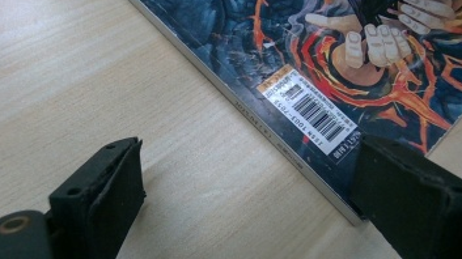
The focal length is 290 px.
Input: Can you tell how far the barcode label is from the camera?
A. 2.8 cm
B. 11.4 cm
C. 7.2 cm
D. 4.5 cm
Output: B
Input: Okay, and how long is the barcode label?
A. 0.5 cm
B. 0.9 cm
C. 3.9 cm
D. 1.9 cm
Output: C
